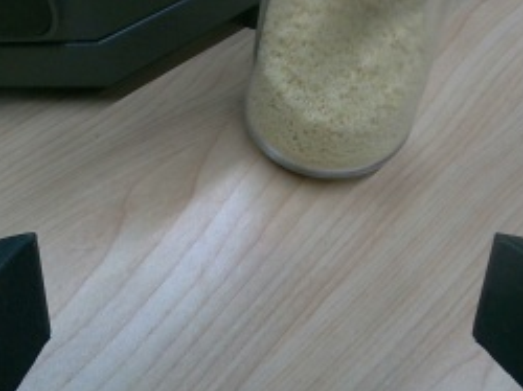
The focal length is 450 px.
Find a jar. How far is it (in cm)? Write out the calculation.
Location: (342, 47)
Endpoints: (253, 68), (421, 94)
Size in pixels = √((421 − 253)² + (94 − 68)²) = 170 px
True size ≈ 4.3 cm
Depth = focal length × true size ÷ size in pixels = 450 × 4.3 ÷ 170 = 11.4 cm
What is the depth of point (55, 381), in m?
0.10
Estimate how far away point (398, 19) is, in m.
0.10
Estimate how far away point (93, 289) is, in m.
0.11
